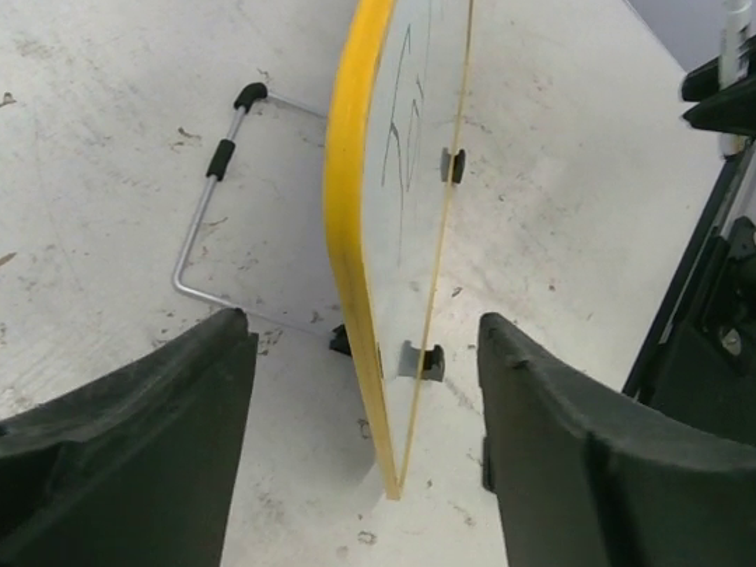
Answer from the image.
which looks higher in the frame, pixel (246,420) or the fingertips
The fingertips are higher in the frame.
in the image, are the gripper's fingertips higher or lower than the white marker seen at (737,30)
The gripper's fingertips are lower in the image.
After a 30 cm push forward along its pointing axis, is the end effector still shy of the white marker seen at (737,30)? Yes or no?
No.
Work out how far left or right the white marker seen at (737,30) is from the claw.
Probably 15.5 cm to the right.
